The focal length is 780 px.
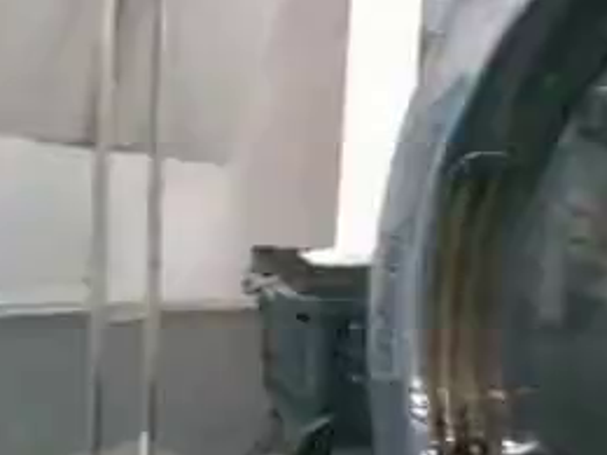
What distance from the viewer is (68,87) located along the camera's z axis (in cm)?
153.4

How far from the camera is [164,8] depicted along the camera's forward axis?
1.569 m

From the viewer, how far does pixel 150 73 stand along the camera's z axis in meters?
1.603

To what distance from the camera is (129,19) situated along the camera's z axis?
1542mm

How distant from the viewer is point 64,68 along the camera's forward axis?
1.515 meters
